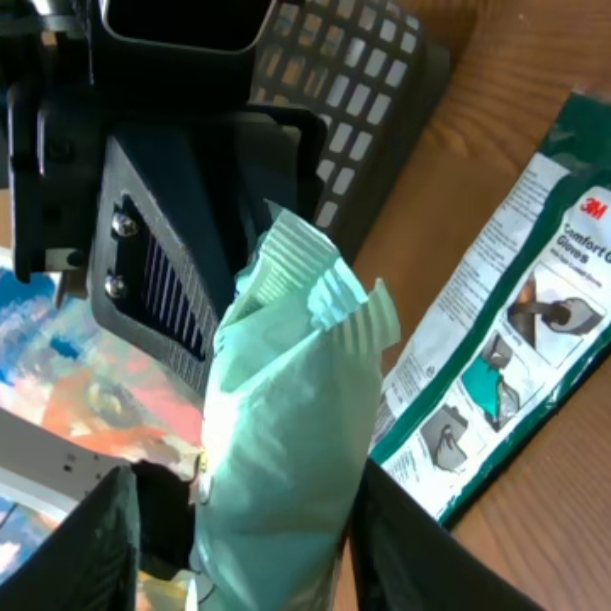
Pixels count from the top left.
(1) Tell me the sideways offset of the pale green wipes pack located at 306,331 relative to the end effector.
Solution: 1.2 centimeters to the right
